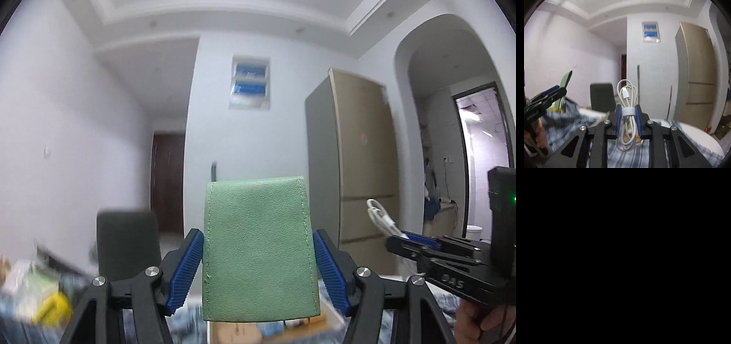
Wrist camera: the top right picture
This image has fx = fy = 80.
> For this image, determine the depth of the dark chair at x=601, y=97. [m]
1.141
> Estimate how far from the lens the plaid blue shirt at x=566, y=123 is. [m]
0.312
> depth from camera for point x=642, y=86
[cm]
141.9
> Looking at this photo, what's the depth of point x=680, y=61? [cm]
101.4
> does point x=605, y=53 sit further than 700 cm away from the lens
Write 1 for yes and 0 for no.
0
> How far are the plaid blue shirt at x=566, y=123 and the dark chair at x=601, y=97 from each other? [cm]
83.2
